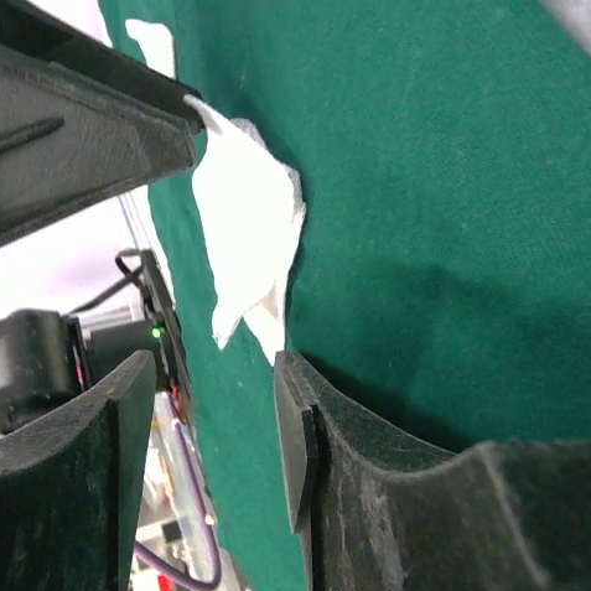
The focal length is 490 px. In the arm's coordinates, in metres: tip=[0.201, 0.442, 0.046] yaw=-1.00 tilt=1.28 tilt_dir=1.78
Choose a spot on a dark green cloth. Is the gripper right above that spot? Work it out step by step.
Dark green cloth: pixel (455, 136)
Going straight down, the gripper lands at: (281, 345)
Offset right in the picture ≈ 0.052 m
Offset up in the picture ≈ 0.075 m
Picture right, in the arm's axes = (cos(yaw), sin(yaw)) = (cos(-1.00), sin(-1.00)) = (0.540, -0.841)
Picture up, in the arm's axes = (-sin(yaw), cos(yaw)) = (0.841, 0.540)
Move = offset right · picture right + offset up · picture up = 0.052 · (0.540, -0.841) + 0.075 · (0.841, 0.540) = (0.091, -0.003) m
Target = tip + move = (0.201, 0.442) + (0.091, -0.003) = (0.292, 0.439) m
Distance to move = √(0.091² + (-0.003)²) = 0.091 m
Lined up (within 0.02 m)? 0.091 ≥ 0.02, so no
